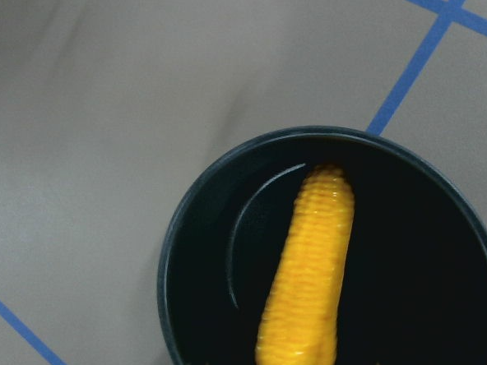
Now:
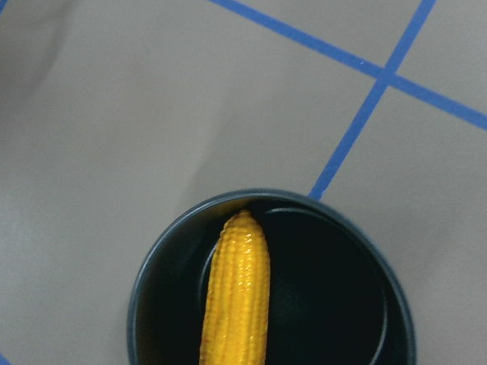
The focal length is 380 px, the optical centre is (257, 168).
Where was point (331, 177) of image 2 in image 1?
[382, 127]
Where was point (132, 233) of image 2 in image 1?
[154, 189]
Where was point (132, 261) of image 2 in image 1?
[154, 220]
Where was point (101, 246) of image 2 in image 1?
[119, 203]
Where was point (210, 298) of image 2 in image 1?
moved
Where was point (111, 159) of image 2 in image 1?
[130, 107]
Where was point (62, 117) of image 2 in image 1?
[75, 61]
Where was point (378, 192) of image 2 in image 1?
[438, 144]
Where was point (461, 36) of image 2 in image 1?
out of view
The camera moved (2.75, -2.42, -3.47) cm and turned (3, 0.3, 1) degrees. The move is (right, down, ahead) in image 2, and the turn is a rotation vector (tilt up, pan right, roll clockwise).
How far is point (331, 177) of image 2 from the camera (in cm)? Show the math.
Match in image 1: (382, 127)
Lens distortion: small
Without the rotation = (382, 127) rotated by (-3, -0.3, -1) degrees = (379, 145)
Disparity in x = 379 − 331 = 48 px
Pixels from centre = 379 − 257 = 122 px
Depth = (focal length × move right − pixels from centre × move ahead) / disparity = (380 × 2.75 − 122 × (-3.47)) / 48 = (1045 − (-423.34)) / 48 = 1468.34 / 48 = 30.6 cm
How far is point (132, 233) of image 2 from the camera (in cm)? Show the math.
Match in image 1: (154, 189)
Lens distortion: small
Without the rotation = (154, 189) rotated by (-3, -0.3, -1) degrees = (152, 211)
Disparity in y = 211 − 233 = -22 px
Pixels from centre = 211 − 168 = 43 px
Depth = (focal length × move down − pixels from centre × move ahead) / disparity = (380 × (-2.42) − 43 × (-3.47)) / (-22) = (-919.6 − (-149.21)) / (-22) = -770.39 / (-22) = 35.0 cm
